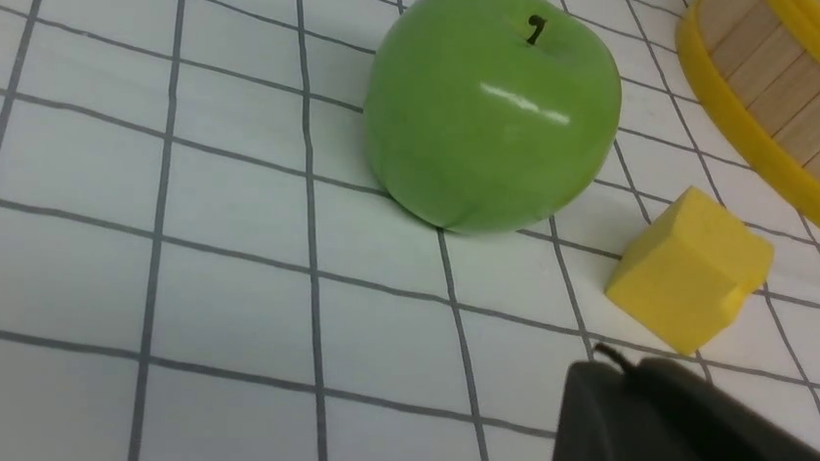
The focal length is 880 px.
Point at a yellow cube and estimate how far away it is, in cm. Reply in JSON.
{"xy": [692, 267], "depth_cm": 28.0}
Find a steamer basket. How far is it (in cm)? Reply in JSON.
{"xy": [797, 91], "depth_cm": 38.2}
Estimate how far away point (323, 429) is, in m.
0.226
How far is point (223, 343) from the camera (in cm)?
23.1
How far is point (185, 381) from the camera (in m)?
0.220
